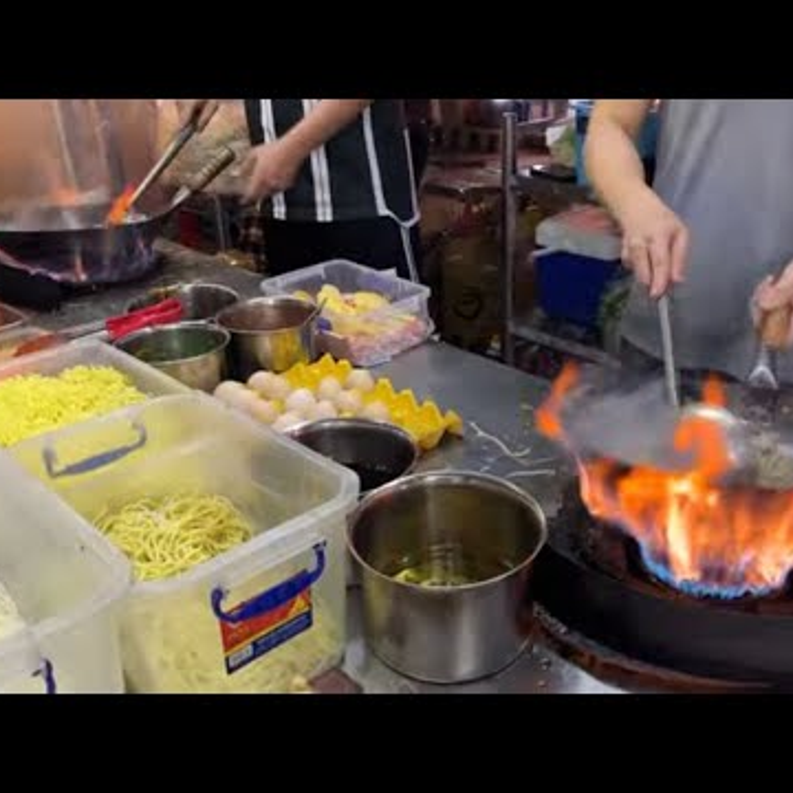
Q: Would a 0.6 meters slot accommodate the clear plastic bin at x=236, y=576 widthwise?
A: Yes.
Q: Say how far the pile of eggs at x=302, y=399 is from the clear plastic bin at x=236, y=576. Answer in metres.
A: Best guess: 0.48 meters.
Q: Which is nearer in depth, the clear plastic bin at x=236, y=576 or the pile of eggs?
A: Looks like the clear plastic bin.
